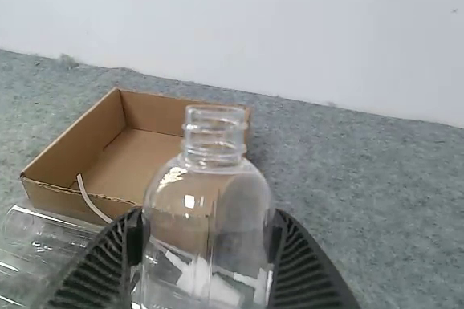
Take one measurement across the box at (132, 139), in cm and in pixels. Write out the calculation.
True span ≈ 16.7 cm
Edge pixels: (53, 212), (177, 99)
Apparent span = √((177 − 53)² + (212 − 99)²) = 168 px
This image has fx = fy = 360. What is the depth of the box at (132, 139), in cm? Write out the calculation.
Depth = focal length × true span ÷ apparent span = 360 × 16.7 ÷ 168 = 35.8 cm
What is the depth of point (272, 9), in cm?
42.9
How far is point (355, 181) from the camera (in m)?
0.354
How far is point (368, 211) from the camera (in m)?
0.322
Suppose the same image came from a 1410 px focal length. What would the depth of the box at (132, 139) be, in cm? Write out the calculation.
Depth = focal length × true span ÷ apparent span = 1410 × 16.7 ÷ 168 = 140.2 cm
